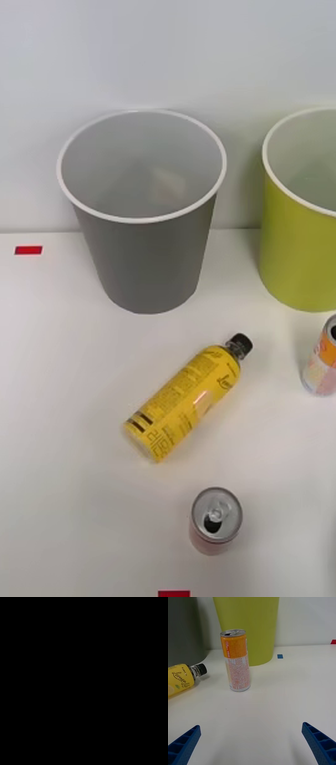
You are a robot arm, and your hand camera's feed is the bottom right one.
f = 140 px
| pixel (297,712) depth (cm) | 26.4 |
| spatial distance the yellow-labelled plastic bottle at (184,677) to the gray bin at (184,623) (cm) | 19.4 |
| camera depth of the yellow-labelled plastic bottle at (184,677) (cm) | 32.5 |
